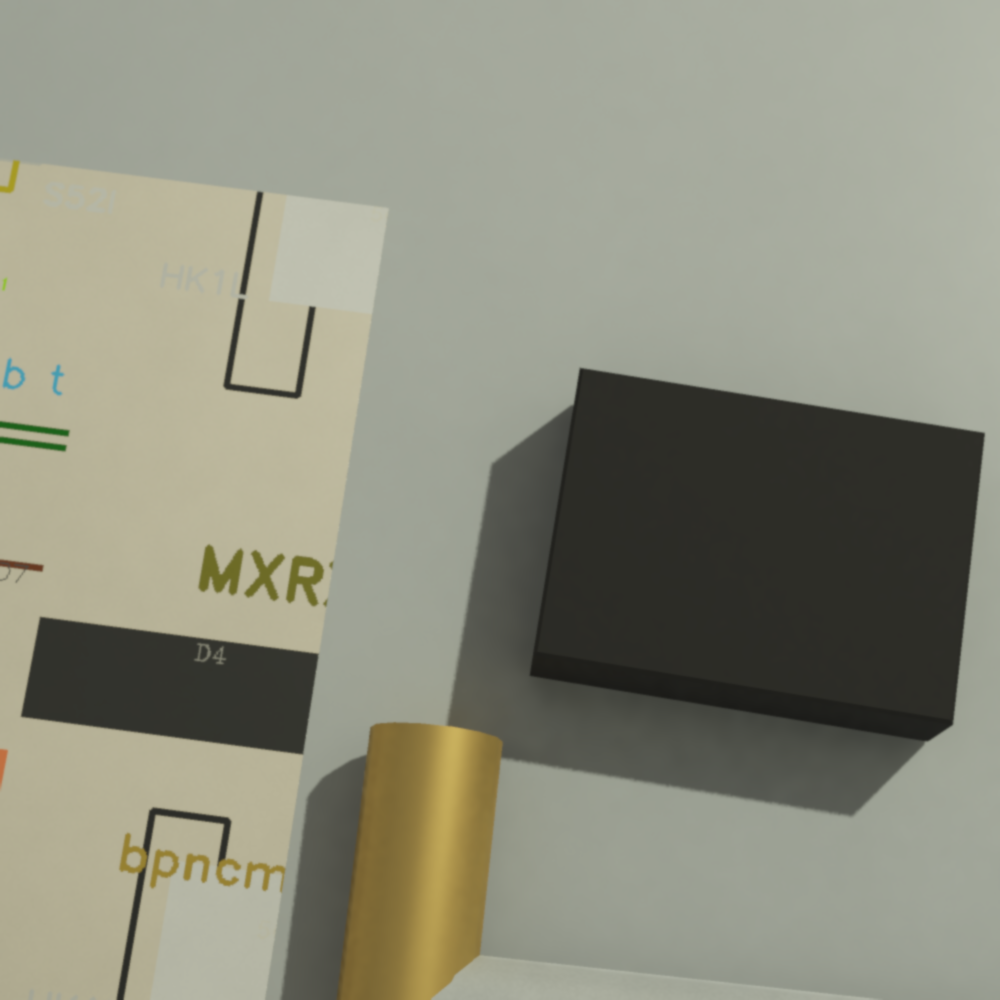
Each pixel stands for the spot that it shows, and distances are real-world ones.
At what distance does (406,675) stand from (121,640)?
6.1 centimetres

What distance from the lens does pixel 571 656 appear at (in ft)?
1.355

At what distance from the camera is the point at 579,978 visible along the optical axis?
40.2cm

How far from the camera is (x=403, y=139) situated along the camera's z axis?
468 mm

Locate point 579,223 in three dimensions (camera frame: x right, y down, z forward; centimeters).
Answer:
(1.8, -6.2, 46.3)

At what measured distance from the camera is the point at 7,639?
0.438m

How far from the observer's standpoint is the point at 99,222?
46.2 centimetres

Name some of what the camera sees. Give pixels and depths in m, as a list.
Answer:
- box (761,556): 0.419 m

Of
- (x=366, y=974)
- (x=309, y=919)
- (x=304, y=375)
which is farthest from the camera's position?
(x=304, y=375)

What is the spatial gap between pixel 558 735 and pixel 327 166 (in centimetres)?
13.8

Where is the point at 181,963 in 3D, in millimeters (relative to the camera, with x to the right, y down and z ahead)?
(-65, 94, 421)

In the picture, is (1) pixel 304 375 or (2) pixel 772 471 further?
(1) pixel 304 375

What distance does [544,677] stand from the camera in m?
0.435

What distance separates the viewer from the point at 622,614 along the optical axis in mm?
415

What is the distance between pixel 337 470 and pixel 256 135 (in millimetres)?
81

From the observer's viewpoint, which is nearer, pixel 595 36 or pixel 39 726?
pixel 39 726

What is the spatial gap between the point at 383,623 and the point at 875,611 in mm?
103

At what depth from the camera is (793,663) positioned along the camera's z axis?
16.26 inches
